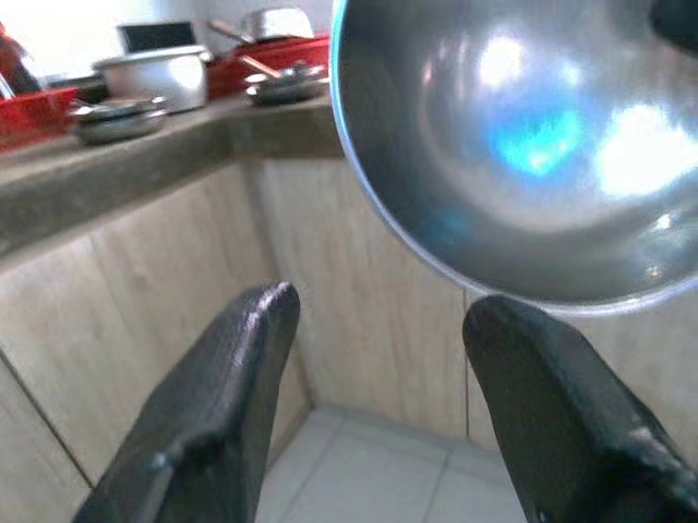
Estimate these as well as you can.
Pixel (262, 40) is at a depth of 1084 mm.
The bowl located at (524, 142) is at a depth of 174 mm.
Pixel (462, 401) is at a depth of 960 mm.
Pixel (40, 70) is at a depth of 997 mm.
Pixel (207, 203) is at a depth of 799 mm.
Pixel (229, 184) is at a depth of 835 mm.
